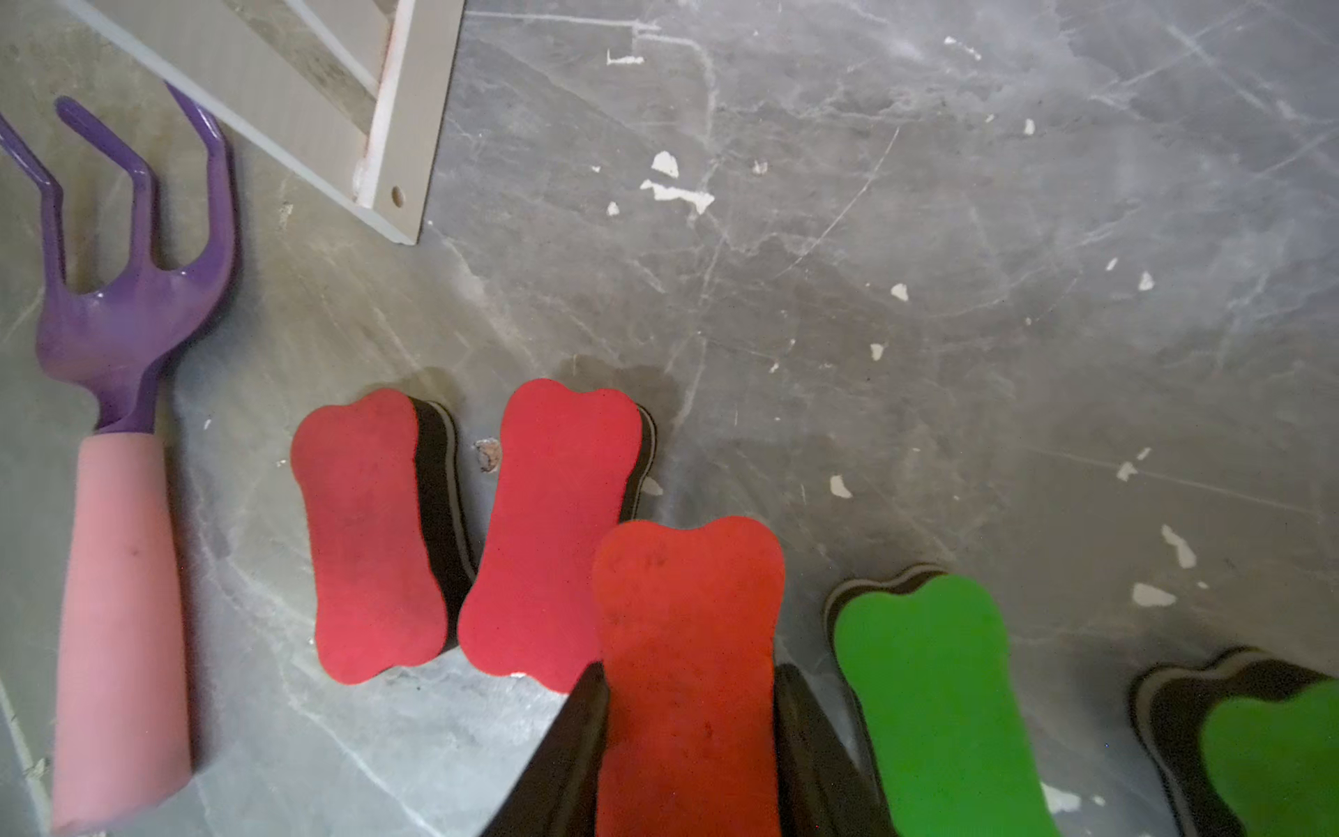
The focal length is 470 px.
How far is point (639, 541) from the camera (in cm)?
9.4
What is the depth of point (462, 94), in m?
0.163
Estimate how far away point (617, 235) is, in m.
0.150
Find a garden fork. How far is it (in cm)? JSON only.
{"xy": [123, 580], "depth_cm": 13.5}
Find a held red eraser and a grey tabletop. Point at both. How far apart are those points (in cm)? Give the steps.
Held red eraser: at (688, 615), depth: about 8.9 cm
Grey tabletop: at (943, 291), depth: about 13.6 cm
Gap in the image plane: about 10.1 cm
Depth gap = 13.6 - 8.9 = 4.7 cm
Straight-line distance = sqrt(gap in the image plane^2 + depth gap^2) = sqrt(10.1^2 + 4.7^2) = 11.1 cm
